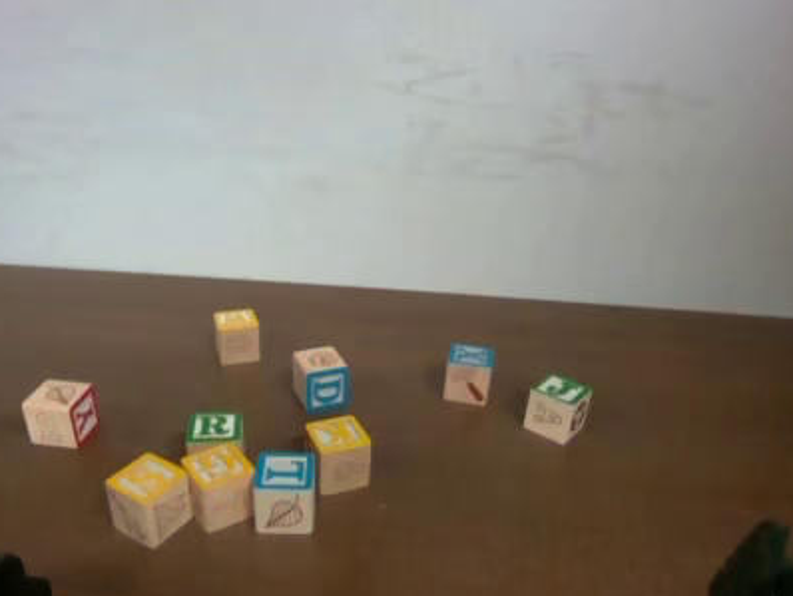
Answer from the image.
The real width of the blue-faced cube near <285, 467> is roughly 30 millimetres.
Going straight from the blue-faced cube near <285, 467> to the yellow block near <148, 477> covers 71 millimetres.
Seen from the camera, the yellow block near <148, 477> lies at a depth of 332 millimetres.
